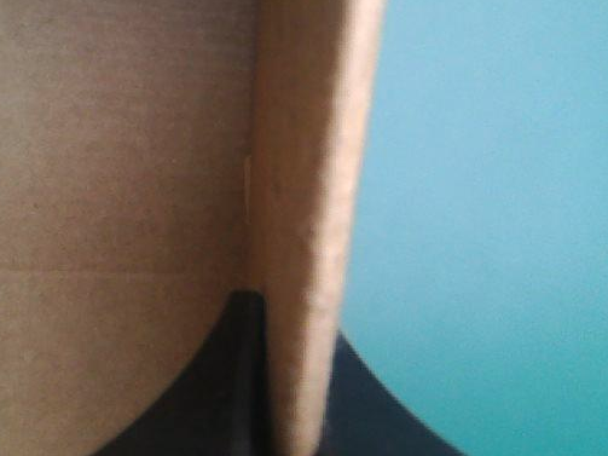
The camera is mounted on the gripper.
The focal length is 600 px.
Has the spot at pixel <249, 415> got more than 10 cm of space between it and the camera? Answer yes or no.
no
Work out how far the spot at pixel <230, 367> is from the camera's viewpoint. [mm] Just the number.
90
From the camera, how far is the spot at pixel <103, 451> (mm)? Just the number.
68
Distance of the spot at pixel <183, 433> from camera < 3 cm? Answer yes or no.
no
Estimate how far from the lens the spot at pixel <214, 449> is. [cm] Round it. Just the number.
7
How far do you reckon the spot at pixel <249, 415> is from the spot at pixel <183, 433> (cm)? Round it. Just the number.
1
